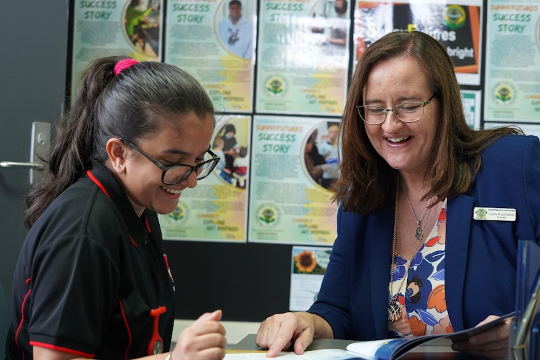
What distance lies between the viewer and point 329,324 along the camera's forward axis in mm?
1401

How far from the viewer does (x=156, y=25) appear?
106 inches

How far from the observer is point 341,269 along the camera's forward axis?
5.11ft

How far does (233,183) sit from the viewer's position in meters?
2.71

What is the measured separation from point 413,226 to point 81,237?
95 cm

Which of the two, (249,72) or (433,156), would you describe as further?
(249,72)

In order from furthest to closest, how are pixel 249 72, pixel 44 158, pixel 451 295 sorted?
pixel 249 72 → pixel 44 158 → pixel 451 295

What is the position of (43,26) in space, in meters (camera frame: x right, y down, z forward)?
(-1.03, -0.70, 2.49)

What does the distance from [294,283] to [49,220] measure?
6.05 feet

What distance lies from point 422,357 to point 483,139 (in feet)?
2.46

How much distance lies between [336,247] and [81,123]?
2.59ft

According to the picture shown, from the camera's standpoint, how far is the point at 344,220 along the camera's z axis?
1617 mm

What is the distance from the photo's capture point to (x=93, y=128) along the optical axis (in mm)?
1213

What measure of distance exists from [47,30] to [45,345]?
6.47 ft

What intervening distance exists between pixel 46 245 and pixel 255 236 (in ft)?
5.93

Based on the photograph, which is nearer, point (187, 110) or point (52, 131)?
point (187, 110)

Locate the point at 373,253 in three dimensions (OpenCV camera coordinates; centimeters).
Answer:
(28, 20, 151)

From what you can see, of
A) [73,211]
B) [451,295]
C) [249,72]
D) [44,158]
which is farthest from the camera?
[249,72]

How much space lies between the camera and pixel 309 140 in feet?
8.84

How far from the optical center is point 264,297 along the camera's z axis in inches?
107

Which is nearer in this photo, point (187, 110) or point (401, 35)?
point (187, 110)

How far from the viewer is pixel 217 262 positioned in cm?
272

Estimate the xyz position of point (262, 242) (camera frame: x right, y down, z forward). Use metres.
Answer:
(-0.04, 0.31, 2.71)
